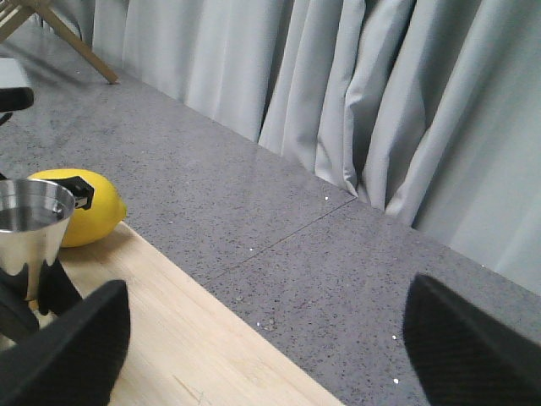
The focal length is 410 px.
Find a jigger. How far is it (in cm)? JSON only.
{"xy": [36, 207], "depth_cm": 21.9}
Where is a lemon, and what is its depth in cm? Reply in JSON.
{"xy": [90, 224], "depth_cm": 33.6}
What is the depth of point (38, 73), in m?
0.755
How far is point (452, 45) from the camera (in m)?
0.494
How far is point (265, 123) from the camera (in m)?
0.691
